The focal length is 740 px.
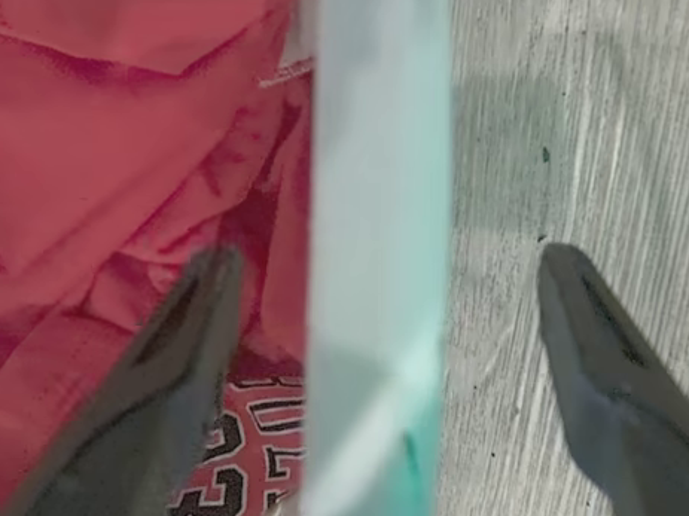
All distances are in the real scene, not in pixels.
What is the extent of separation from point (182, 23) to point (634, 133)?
5.77 inches

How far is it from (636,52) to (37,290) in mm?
181

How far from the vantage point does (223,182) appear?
178mm

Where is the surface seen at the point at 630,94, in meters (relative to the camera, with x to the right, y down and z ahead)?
(0.088, -0.050, 0.220)

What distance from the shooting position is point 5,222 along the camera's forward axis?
0.172m

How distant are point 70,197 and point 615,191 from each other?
160 mm

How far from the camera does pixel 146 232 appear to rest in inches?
7.17

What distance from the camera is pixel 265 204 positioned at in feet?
0.616

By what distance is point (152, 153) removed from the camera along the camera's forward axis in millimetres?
165

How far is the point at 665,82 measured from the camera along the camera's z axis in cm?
21.7

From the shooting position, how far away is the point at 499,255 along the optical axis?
245 mm

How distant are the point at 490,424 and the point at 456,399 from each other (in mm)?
15

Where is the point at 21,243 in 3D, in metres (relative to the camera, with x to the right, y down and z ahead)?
(-0.075, -0.004, 0.175)

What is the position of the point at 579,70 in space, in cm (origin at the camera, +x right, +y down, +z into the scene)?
(7.3, -5.8, 22.0)

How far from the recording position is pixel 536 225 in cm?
23.9

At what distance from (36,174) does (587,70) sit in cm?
15.9

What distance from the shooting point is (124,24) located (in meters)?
0.142
